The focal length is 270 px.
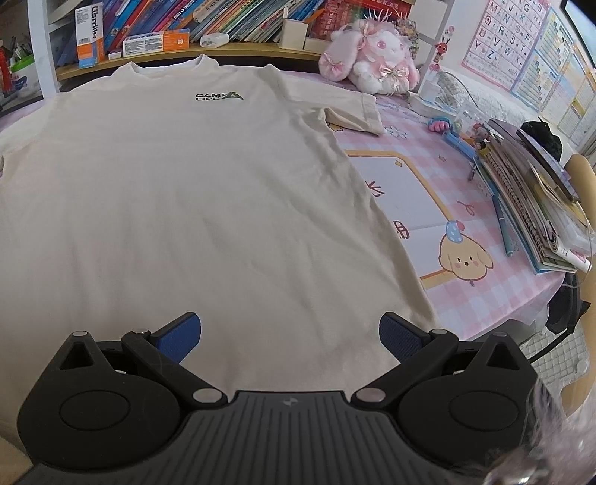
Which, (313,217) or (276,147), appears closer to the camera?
(313,217)

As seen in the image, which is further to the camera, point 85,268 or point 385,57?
point 385,57

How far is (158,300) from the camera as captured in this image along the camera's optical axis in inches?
7.81

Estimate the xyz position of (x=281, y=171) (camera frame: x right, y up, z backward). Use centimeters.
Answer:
(-0.8, 8.6, -30.6)

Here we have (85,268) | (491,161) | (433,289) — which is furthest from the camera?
(491,161)

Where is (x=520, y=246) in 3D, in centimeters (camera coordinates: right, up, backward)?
(38.2, 0.2, -33.5)

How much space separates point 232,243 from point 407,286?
6.49 inches

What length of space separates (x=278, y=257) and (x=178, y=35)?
525 mm

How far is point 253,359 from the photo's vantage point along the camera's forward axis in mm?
188

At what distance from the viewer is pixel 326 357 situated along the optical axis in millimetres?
197

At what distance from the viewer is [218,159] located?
0.988ft

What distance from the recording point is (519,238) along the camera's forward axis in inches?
13.45

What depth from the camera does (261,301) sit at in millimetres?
215

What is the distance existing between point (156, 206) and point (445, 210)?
0.35 m

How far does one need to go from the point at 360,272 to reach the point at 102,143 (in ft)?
1.16

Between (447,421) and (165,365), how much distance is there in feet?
0.24

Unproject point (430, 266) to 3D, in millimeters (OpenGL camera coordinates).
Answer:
(153, -20, -270)

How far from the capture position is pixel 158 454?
36mm

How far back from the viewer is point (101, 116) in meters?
0.33

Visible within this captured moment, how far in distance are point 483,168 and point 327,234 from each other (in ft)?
1.40

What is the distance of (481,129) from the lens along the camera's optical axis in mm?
459

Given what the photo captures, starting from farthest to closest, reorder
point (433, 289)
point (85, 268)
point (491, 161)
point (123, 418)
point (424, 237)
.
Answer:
point (491, 161) > point (424, 237) > point (433, 289) > point (85, 268) > point (123, 418)

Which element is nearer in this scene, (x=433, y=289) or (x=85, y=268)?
(x=85, y=268)
